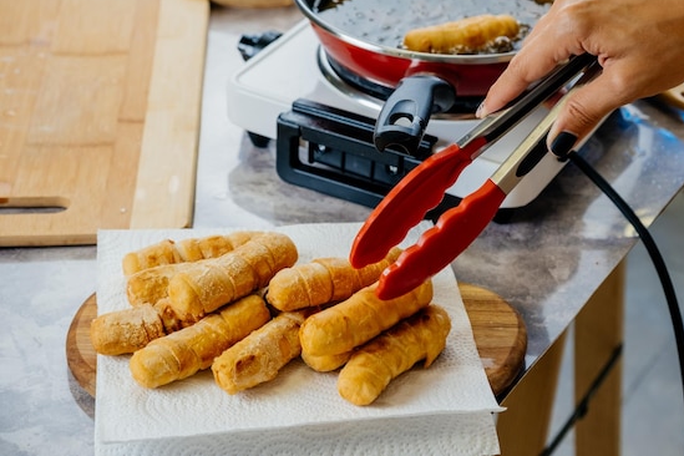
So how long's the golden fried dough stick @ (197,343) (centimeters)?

About 9.1 cm

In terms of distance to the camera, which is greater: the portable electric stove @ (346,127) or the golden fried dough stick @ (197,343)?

The portable electric stove

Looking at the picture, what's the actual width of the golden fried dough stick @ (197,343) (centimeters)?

About 2.7 cm

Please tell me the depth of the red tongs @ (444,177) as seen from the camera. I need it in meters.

About 0.913 m

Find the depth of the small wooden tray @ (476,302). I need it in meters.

About 0.992 m

